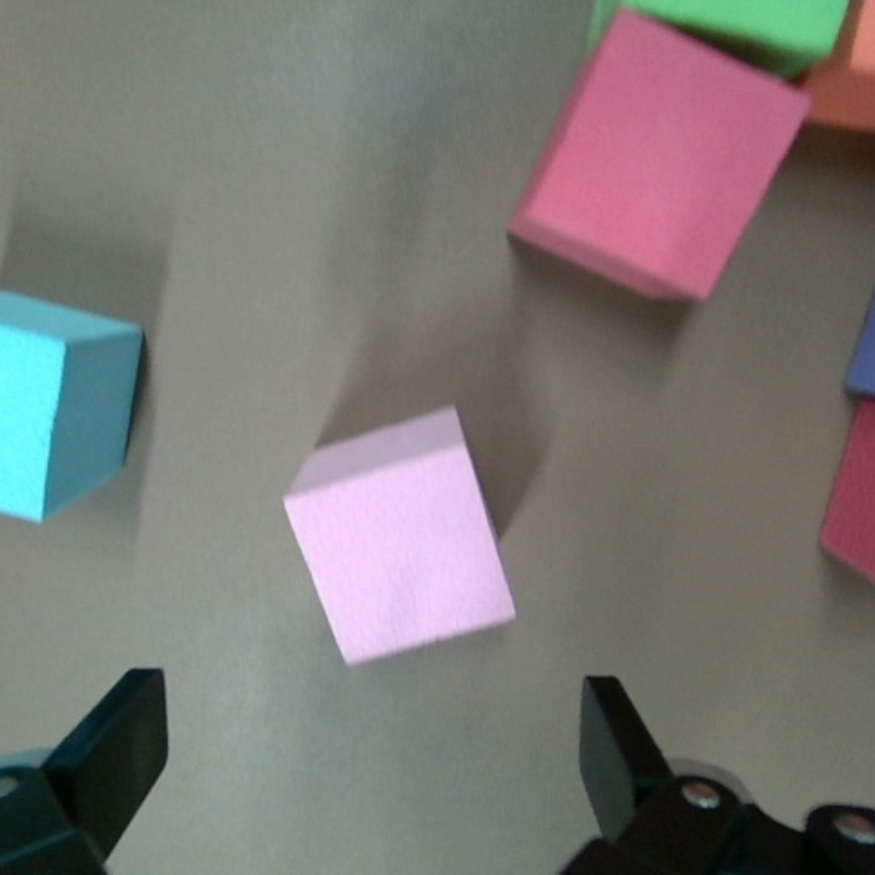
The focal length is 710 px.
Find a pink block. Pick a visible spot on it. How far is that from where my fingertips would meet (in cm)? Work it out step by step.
Where the fingertips would meet: at (374, 712), depth ≈ 16.4 cm
Pink block: at (387, 511), depth ≈ 21.9 cm
Ahead = object depth - fingertip depth = 21.9 - 16.4 = 5.5 cm
Right of the fingertips ≈ 0.1 cm
Down from the fingertips ≈ -4.2 cm
Total distance = √(ahead² + right² + down²) = √(5.5² + 0.1² + (-4.2)²) = 6.9 cm
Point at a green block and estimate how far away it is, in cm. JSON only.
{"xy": [781, 37], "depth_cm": 18.6}
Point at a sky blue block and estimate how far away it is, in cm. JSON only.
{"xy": [2, 391], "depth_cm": 21.6}
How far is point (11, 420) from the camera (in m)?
0.22
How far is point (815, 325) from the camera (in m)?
0.26
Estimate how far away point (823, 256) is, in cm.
25.7
